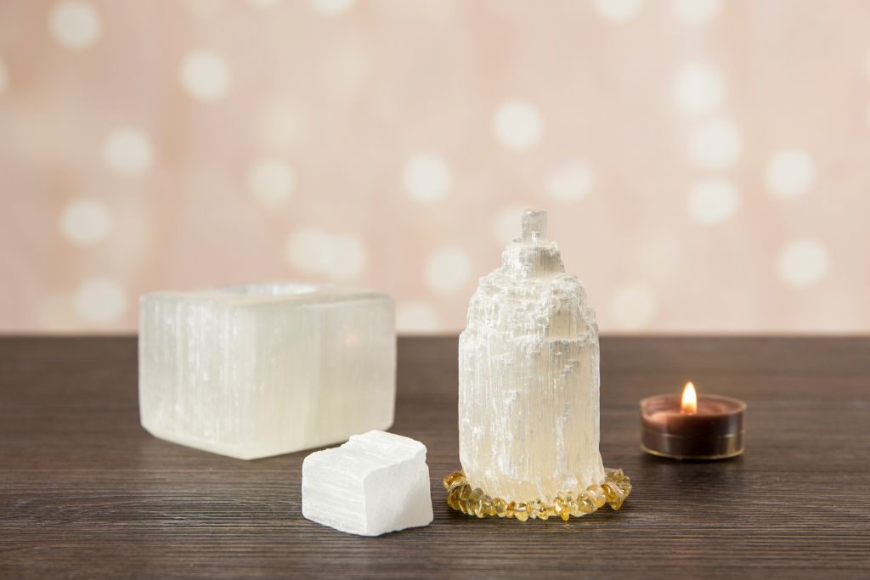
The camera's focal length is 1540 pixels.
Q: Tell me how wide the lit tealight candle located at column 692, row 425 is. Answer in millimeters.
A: 39
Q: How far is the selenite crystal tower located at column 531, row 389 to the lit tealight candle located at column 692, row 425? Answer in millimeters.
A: 98
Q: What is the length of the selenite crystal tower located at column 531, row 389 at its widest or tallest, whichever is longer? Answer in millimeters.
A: 103
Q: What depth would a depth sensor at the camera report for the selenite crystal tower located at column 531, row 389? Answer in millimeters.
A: 515
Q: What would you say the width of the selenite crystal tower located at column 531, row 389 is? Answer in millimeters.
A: 46
